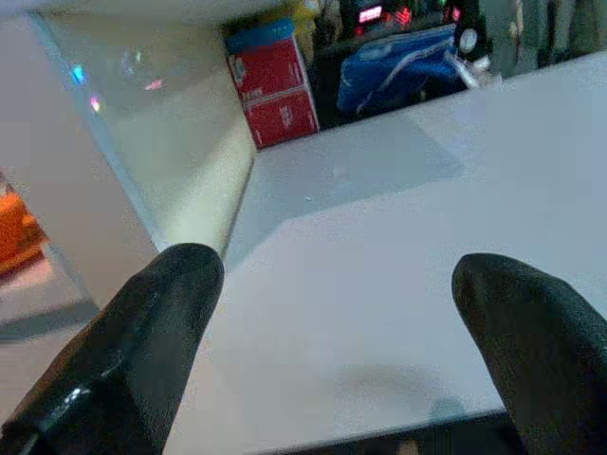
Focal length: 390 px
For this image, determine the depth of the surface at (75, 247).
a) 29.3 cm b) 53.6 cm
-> a) 29.3 cm
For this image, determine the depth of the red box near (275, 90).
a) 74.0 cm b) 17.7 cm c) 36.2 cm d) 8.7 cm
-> a) 74.0 cm
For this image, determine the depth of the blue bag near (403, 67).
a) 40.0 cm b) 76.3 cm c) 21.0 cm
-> b) 76.3 cm
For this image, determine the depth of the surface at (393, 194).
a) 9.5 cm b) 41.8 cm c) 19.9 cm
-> b) 41.8 cm
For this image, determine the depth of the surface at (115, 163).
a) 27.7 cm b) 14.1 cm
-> a) 27.7 cm
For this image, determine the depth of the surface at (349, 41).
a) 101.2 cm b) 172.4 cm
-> a) 101.2 cm
